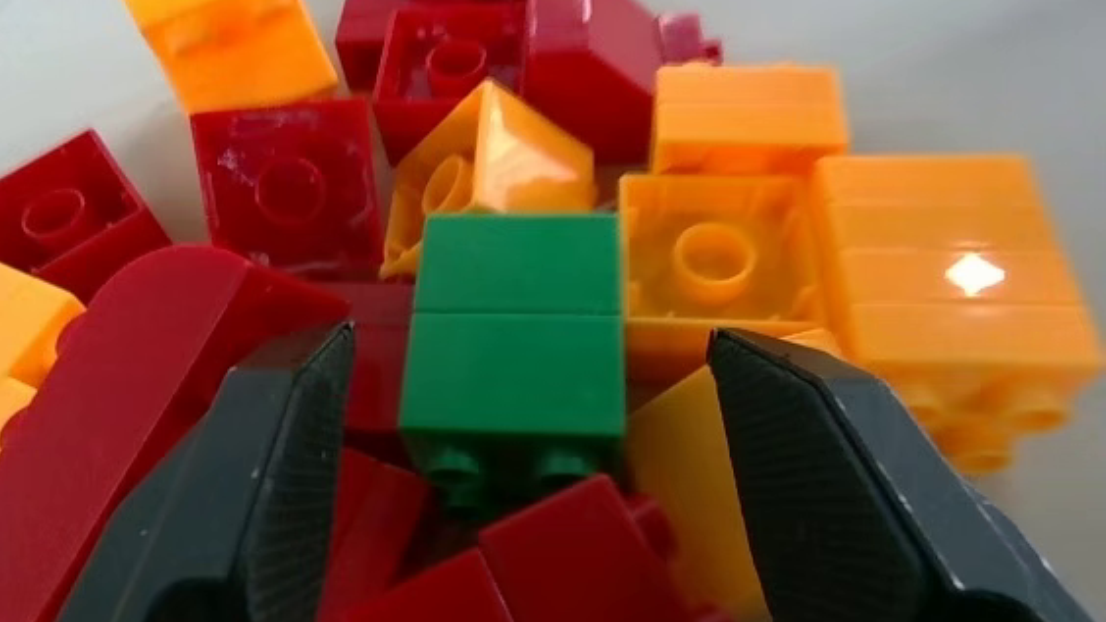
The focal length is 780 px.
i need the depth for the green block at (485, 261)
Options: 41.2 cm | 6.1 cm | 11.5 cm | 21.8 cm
11.5 cm
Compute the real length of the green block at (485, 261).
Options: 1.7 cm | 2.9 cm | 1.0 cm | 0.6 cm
2.9 cm
